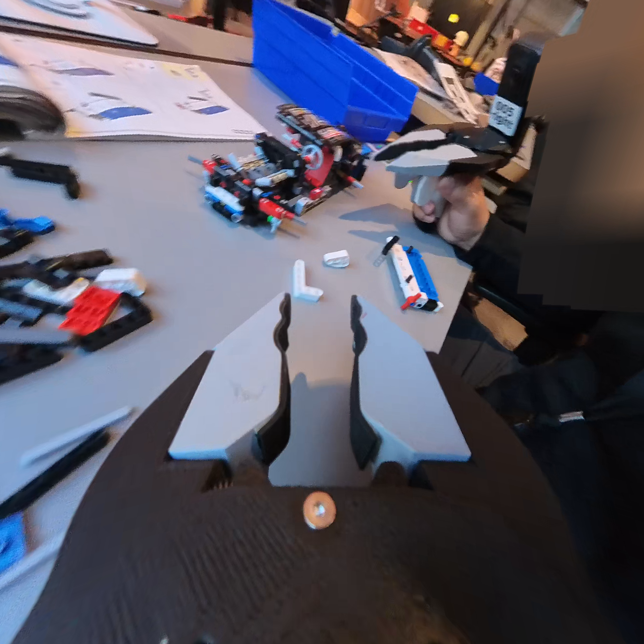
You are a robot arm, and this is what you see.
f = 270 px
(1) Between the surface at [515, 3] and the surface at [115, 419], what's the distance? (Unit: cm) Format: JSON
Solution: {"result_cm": 722}
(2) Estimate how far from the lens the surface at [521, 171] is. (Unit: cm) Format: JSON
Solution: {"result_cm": 63}
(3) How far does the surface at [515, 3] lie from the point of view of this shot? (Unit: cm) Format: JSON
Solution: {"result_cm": 424}
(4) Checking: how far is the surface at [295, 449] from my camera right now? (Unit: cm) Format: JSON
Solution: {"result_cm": 16}
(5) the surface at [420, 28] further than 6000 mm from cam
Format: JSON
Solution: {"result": false}
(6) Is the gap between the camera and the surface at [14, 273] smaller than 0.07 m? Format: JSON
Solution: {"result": false}
